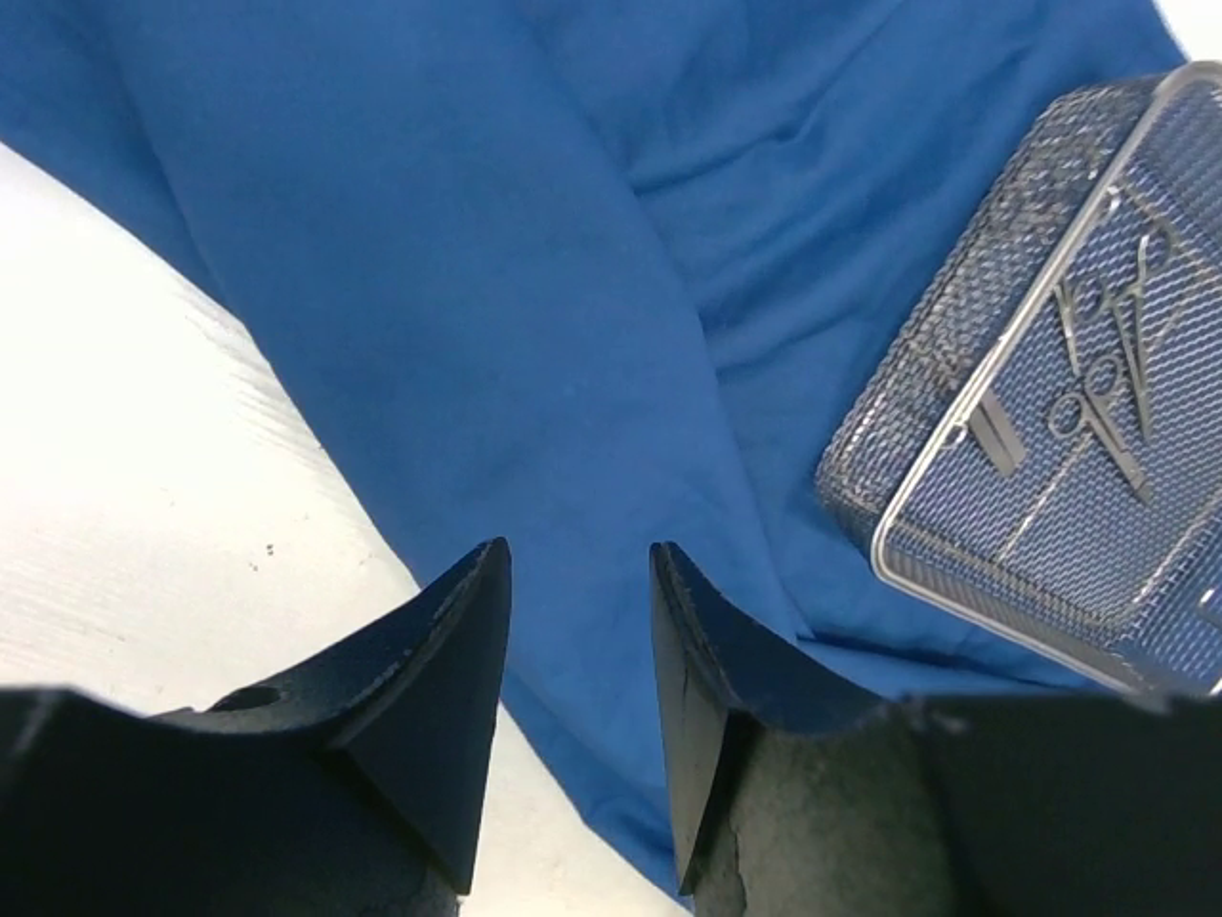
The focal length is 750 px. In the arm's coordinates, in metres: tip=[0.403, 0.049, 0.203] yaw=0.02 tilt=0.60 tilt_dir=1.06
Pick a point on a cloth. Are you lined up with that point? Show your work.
Cloth: pixel (575, 266)
Going straight down, the gripper lands at: (463, 367)
Gap right in the picture ≈ 0.045 m
Gap up in the picture ≈ 0.037 m
Picture right, in the arm's axes = (cos(yaw), sin(yaw)) = (cos(0.02), sin(0.02)) = (1.000, 0.020)
Picture up, in the arm's axes = (-sin(yaw), cos(yaw)) = (-0.020, 1.000)
Move = gap right · picture right + gap up · picture up = 0.045 · (1.000, 0.020) + 0.037 · (-0.020, 1.000) = (0.044, 0.038) m
Target = tip + move = (0.403, 0.049) + (0.044, 0.038) = (0.447, 0.087) m
Distance to move = √(0.044² + 0.038²) = 0.058 m
Lined up (within 0.02 m)? 0.058 ≥ 0.02, so no
